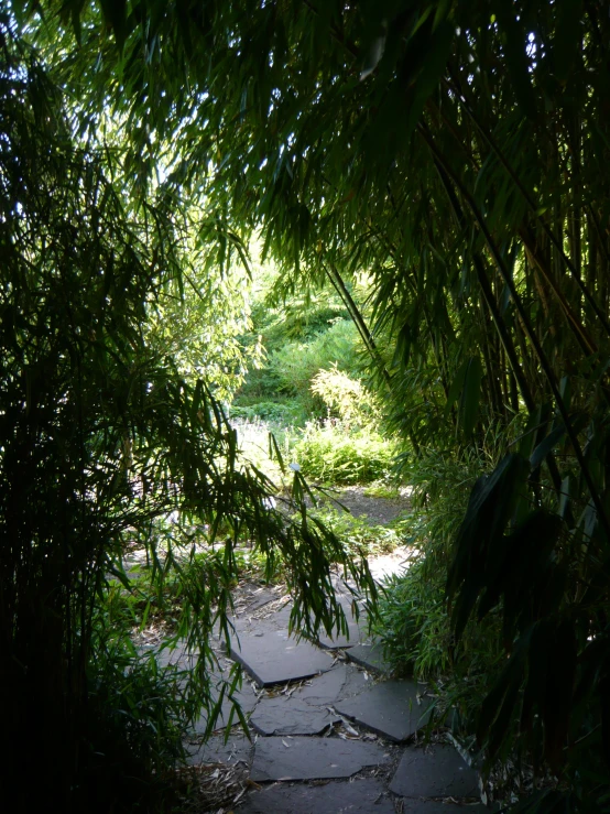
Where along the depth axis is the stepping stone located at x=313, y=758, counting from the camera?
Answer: Approx. 3.93 m.
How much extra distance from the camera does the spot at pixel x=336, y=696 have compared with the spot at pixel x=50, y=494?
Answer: Approx. 1.28 m.
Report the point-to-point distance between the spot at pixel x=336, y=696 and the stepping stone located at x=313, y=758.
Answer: Approx. 0.48 m.
